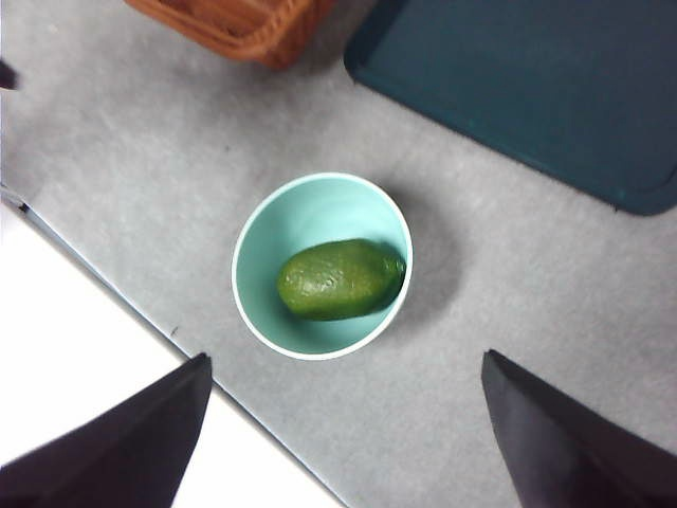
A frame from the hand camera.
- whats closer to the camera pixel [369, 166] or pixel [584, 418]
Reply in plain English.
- Of pixel [369, 166] and pixel [584, 418], the lower depth value goes to pixel [584, 418].
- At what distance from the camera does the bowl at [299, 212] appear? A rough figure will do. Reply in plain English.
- Measured from the camera, the bowl at [299, 212] is 13 inches away.
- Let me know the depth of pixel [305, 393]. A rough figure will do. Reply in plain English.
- From the lens, pixel [305, 393] is about 13 inches away.
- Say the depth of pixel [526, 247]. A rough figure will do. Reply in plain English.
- Pixel [526, 247] lies at roughly 12 inches from the camera.
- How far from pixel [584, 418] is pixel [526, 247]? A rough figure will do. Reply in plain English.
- Measured point to point, pixel [526, 247] and pixel [584, 418] are 10 inches apart.
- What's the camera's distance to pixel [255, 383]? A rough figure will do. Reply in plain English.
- Looking through the camera, pixel [255, 383] is about 14 inches away.
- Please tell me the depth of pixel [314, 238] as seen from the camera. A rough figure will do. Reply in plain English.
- The picture puts pixel [314, 238] at a depth of 14 inches.
